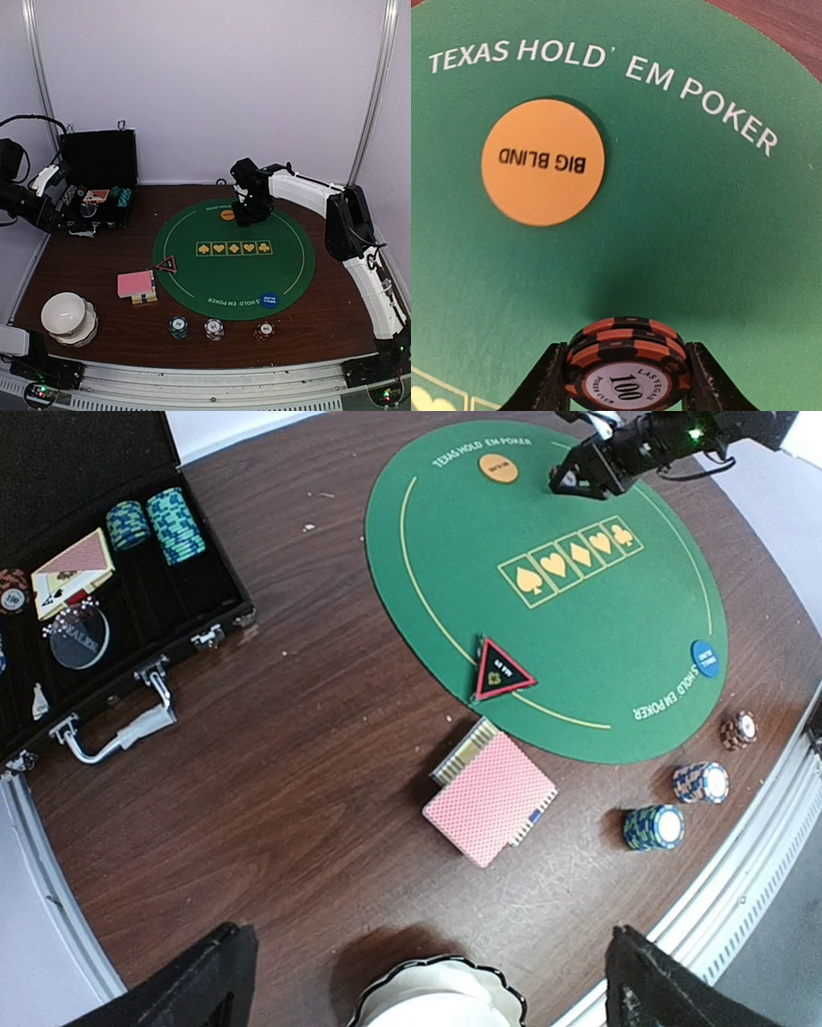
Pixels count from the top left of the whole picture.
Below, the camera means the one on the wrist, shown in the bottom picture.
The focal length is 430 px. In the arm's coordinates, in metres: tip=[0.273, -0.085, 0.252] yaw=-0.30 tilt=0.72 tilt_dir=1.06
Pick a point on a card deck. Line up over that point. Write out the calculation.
Card deck: pixel (75, 569)
Spot straight below the gripper: (371, 881)
Gap right in the image: about -0.309 m
Gap up in the image: about 0.258 m
Image right, in the arm's axes = (cos(yaw), sin(yaw)) = (cos(-0.30), sin(-0.30)) = (0.955, -0.296)
Image up, in the arm's axes = (-sin(yaw), cos(yaw)) = (0.296, 0.955)
Move = gap right * image right + gap up * image up = -0.309 * (0.955, -0.296) + 0.258 * (0.296, 0.955) = (-0.219, 0.338) m
New position = tip + move = (0.273, -0.085) + (-0.219, 0.338) = (0.054, 0.253) m
Length of the move = sqrt((-0.219)^2 + 0.338^2) = 0.403 m
Lined up to begin with (within 0.02 m)? 0.403 >= 0.02, so no
